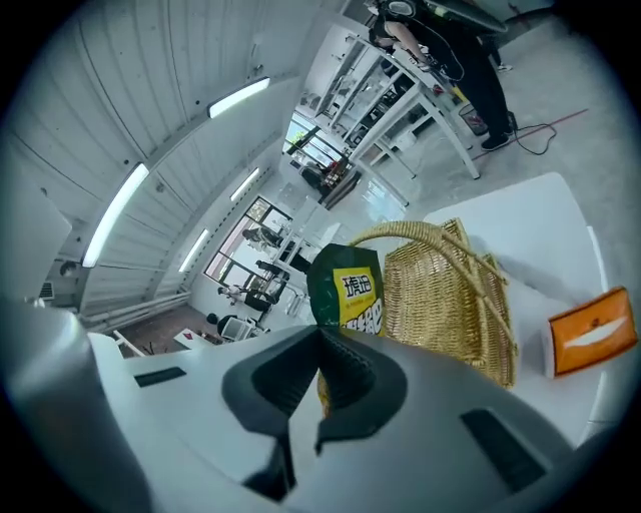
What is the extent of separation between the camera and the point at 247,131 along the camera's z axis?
2.59m

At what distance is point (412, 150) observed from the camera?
2.00m

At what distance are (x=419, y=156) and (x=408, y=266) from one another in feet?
7.66

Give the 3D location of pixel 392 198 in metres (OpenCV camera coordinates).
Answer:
(0.900, -0.687, 1.780)

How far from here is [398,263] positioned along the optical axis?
26.0 centimetres

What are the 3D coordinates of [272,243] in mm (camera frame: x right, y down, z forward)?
(-831, -142, 2487)

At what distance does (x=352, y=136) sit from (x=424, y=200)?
8.840 feet

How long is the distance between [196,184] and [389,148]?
329.2cm

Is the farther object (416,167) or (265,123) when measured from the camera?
(265,123)

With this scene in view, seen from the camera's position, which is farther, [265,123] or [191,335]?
[265,123]

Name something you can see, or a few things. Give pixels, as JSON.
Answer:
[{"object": "basket", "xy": [451, 292]}, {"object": "orange box", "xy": [591, 338]}]

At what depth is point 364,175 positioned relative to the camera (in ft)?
12.35

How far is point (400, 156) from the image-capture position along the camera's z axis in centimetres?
227.9

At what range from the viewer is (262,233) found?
2.56m

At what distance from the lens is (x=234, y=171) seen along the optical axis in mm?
3187

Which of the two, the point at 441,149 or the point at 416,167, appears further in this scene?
the point at 416,167

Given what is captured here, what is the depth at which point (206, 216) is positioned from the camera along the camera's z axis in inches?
120.11

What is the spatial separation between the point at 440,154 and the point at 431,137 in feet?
2.46
